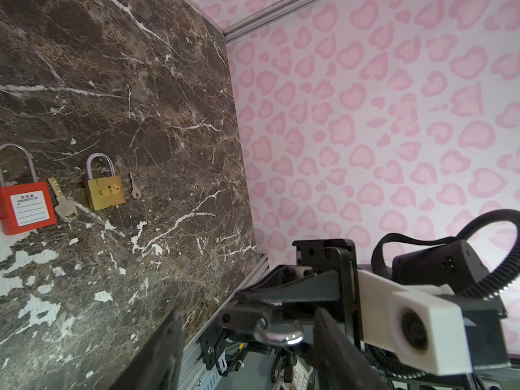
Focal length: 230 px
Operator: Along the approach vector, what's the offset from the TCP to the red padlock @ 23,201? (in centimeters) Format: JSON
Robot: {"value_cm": 14.8}
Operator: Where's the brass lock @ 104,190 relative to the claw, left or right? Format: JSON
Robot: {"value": "left"}
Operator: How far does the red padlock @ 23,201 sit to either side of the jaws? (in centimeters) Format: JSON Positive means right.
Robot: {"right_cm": -22.4}
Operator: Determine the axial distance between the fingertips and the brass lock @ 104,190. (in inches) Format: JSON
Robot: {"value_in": 8.8}
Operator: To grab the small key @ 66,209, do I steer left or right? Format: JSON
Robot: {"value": "left"}
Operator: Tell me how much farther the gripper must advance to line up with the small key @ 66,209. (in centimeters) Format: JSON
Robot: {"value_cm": 18.8}
